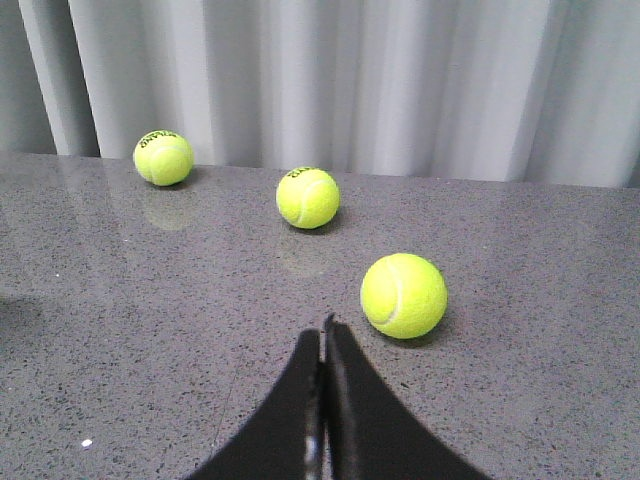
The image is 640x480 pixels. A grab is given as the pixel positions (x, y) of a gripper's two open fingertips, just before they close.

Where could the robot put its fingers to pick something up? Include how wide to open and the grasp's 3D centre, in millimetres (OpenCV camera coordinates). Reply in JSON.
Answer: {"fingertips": [[355, 310], [456, 291]], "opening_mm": 88, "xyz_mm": [71, 57, 388]}

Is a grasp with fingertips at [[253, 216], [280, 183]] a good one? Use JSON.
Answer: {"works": false, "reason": "slips"}

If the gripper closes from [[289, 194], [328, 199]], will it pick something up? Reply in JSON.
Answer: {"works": false, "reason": "too_narrow"}

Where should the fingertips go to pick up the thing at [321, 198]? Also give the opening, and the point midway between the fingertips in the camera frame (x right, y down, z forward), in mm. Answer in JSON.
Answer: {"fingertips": [[267, 203], [348, 198]], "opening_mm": 88, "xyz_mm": [-9, -30, 527]}

